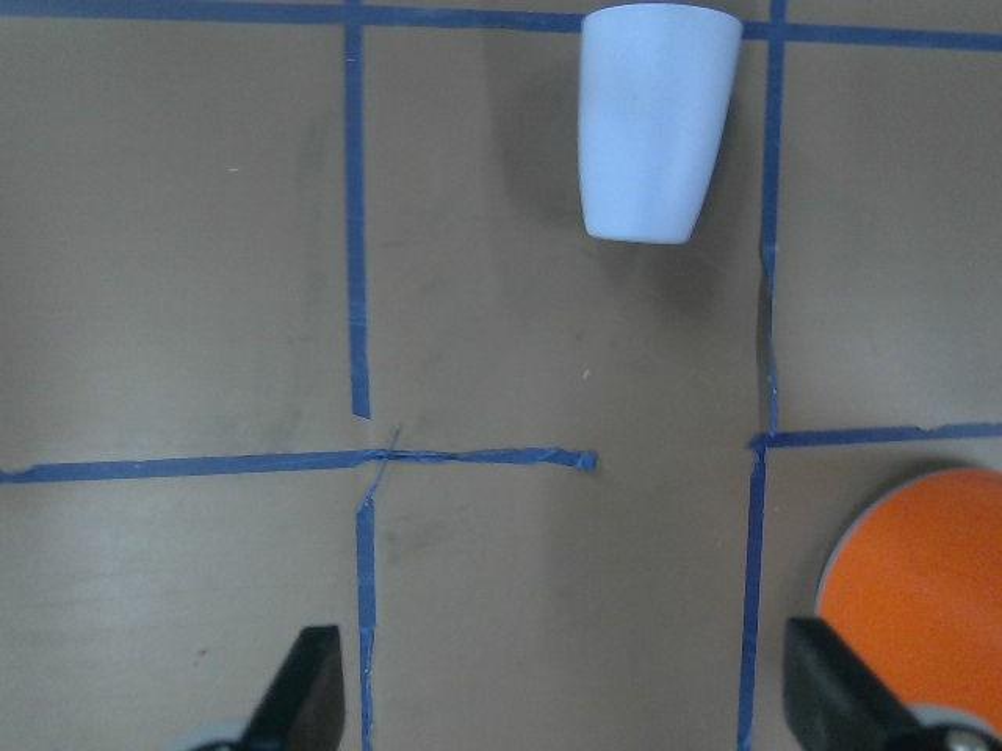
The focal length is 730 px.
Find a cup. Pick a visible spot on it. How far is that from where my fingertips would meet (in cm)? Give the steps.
Where the fingertips would meet: at (558, 639), depth ~ 16.0 cm
Cup: at (659, 61), depth ~ 33.5 cm
Forward = object depth - fingertip depth = 33.5 - 16.0 = 17.5 cm
Right of the fingertips ~ 6.0 cm
Down from the fingertips ~ -20.4 cm
Distance = sqrt(forward**2 + right**2 + down**2) = sqrt(17.5**2 + 6.0**2 + (-20.4)**2) = 27.5 cm
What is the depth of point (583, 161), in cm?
36.8
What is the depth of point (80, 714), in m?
0.408
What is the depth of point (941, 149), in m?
0.430
